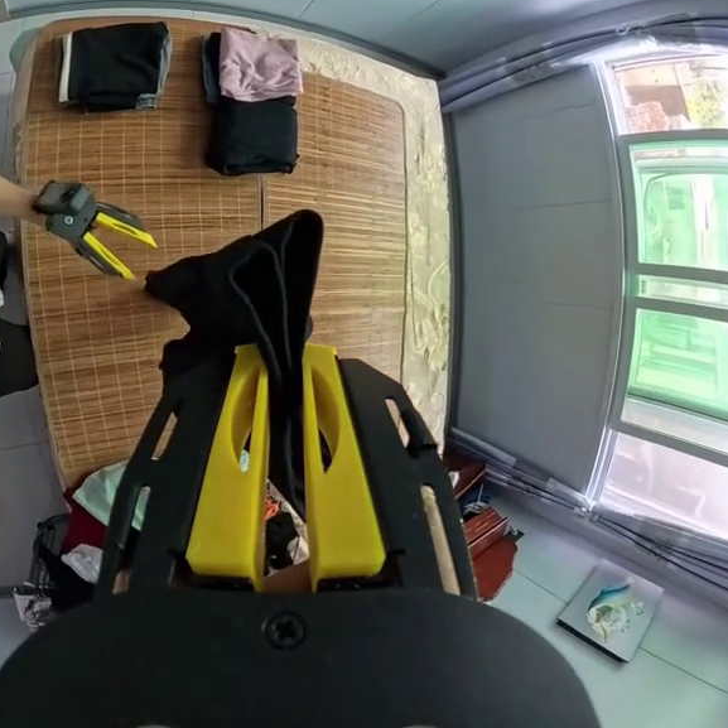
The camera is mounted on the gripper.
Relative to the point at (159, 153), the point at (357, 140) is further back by 1.4ft.
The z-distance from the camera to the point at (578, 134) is 5.3ft.
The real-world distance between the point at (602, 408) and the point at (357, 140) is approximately 6.5ft.
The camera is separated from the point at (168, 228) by 3.3ft.
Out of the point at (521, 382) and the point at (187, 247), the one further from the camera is the point at (521, 382).
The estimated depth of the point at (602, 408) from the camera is 6.3ft.
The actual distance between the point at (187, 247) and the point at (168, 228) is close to 0.3ft.
